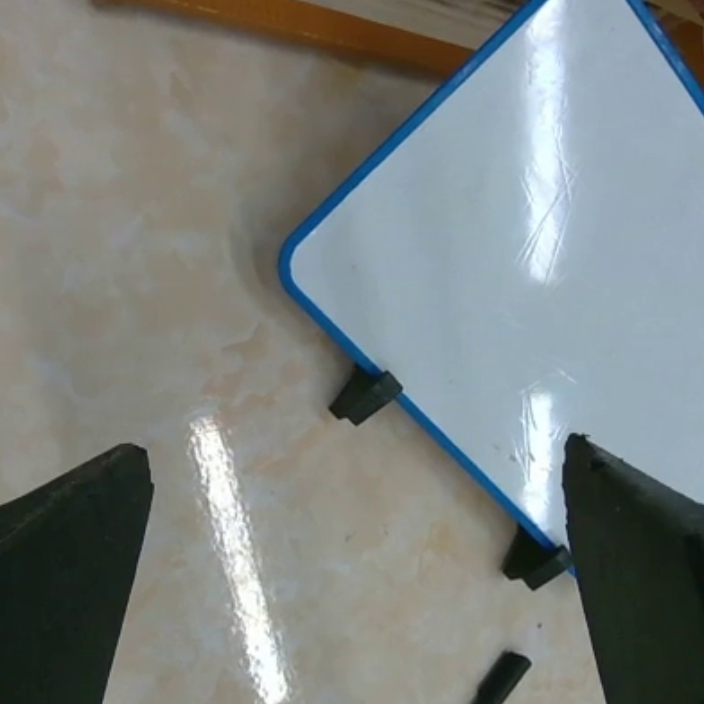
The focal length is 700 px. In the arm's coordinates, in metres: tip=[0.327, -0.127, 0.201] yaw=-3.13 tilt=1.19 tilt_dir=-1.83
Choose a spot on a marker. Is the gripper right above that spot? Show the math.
Marker: pixel (503, 677)
Going straight down, the gripper lands at: (117, 499)
Error right in the picture ≈ 0.222 m
Error up in the picture ≈ -0.094 m
Picture right, in the arm's axes = (cos(yaw), sin(yaw)) = (cos(-3.13), sin(-3.13)) = (-1.000, -0.012)
Picture up, in the arm's axes = (-sin(yaw), cos(yaw)) = (0.012, -1.000)
Move = error right · picture right + error up · picture up = 0.222 · (-1.000, -0.012) + (-0.094) · (0.012, -1.000) = (-0.223, 0.091) m
New position = tip + move = (0.327, -0.127) + (-0.223, 0.091) = (0.104, -0.036) m
Distance to move = √((-0.223)² + 0.091²) = 0.241 m
Lined up (within 0.02 m)? 0.241 ≥ 0.02, so no
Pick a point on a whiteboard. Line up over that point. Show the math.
Whiteboard: pixel (563, 255)
Going straight down, the gripper lands at: (117, 499)
Error right in the picture ≈ 0.185 m
Error up in the picture ≈ 0.120 m
Picture right, in the arm's axes = (cos(yaw), sin(yaw)) = (cos(-3.13), sin(-3.13)) = (-1.000, -0.012)
Picture up, in the arm's axes = (-sin(yaw), cos(yaw)) = (0.012, -1.000)
Move = error right · picture right + error up · picture up = 0.185 · (-1.000, -0.012) + 0.120 · (0.012, -1.000) = (-0.184, -0.122) m
New position = tip + move = (0.327, -0.127) + (-0.184, -0.122) = (0.143, -0.249) m
Distance to move = √((-0.184)² + (-0.122)²) = 0.221 m
Lined up before moving (within 0.02 m)? 0.221 ≥ 0.02, so no
